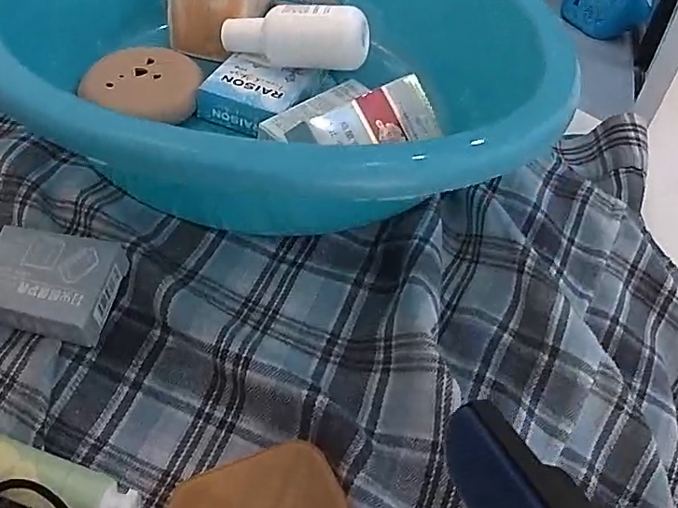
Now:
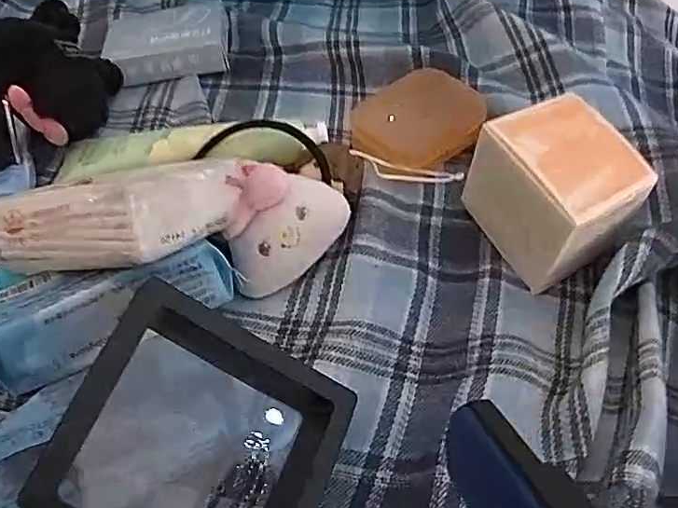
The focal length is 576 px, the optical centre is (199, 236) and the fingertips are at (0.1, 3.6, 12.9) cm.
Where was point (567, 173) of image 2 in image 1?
out of view
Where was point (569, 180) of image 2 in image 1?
out of view
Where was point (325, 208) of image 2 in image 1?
out of view
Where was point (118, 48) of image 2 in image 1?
out of view
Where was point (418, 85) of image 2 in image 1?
[271, 469]
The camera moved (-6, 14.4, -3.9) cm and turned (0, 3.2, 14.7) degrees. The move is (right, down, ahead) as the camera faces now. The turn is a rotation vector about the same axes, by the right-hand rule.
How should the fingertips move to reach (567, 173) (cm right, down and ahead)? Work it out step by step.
In image 1: out of view, so can't triangulate
Estimated depth ≈ 15.9 cm
Right of the camera ≈ 12.0 cm
Down from the camera ≈ -2.1 cm
From the fingertips = (right, down, depth) - fingertips = (12.0, -2.1, 15.9) - (0.1, 3.6, 12.9) = (11.9, -5.7, 3.0) cm
If I closed now, would that point be between the fingertips? no
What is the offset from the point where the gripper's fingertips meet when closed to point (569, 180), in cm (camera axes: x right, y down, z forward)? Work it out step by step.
In image 1: out of view, so can't triangulate
Estimated depth ≈ 15.8 cm
Right of the camera ≈ 12.0 cm
Down from the camera ≈ -1.8 cm
From the fingertips = (right, down, depth) - fingertips = (12.0, -1.8, 15.8) - (0.1, 3.6, 12.9) = (11.9, -5.4, 2.9) cm
If I closed now, would that point be between the fingertips? no
